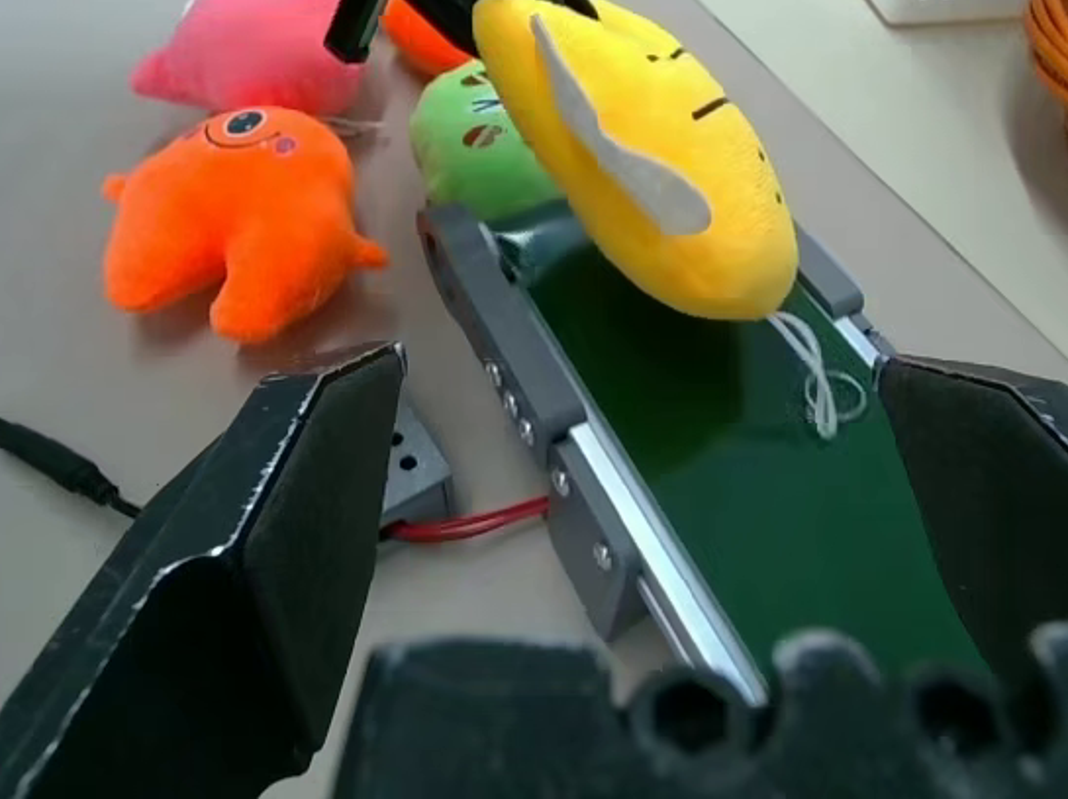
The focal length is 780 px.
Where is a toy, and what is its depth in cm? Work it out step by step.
Pixel: (247, 196)
Edges: (113, 301), (349, 165)
Size in the image = sqrt((349 - 113)**2 + (301 - 165)**2) = 272 px
Physical size ~ 9.6 cm
Depth = focal length * physical size / size in the image = 780 * 9.6 / 272 = 27.5 cm
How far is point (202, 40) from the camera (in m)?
0.320
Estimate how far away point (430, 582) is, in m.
0.238
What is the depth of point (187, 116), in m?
0.358
